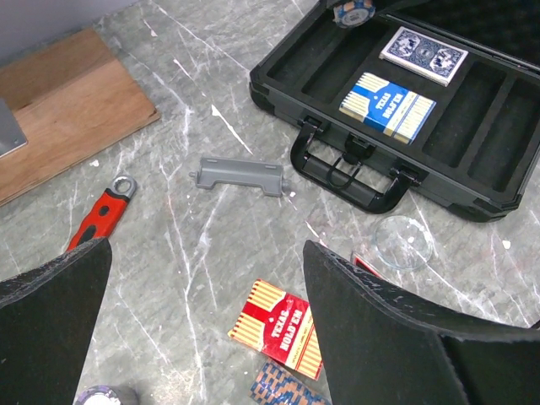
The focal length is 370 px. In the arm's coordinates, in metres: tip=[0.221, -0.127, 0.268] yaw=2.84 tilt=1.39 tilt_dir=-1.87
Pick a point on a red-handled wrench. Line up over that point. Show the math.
Red-handled wrench: pixel (100, 221)
Spot straight below the gripper: (223, 341)
Offset right in the picture ≈ -0.143 m
Offset up in the picture ≈ 0.129 m
Picture right, in the arm's axes = (cos(yaw), sin(yaw)) = (cos(2.84), sin(2.84)) = (-0.955, 0.297)
Picture up, in the arm's axes = (-sin(yaw), cos(yaw)) = (-0.297, -0.955)
Move = offset right × picture right + offset up × picture up = -0.143 × (-0.955, 0.297) + 0.129 × (-0.297, -0.955) = (0.098, -0.166) m
New position = tip + move = (0.221, -0.127) + (0.098, -0.166) = (0.319, -0.293) m
Length of the move = √(0.098² + (-0.166)²) = 0.193 m
Lined up to begin with (within 0.02 m)? 0.193 ≥ 0.02, so no
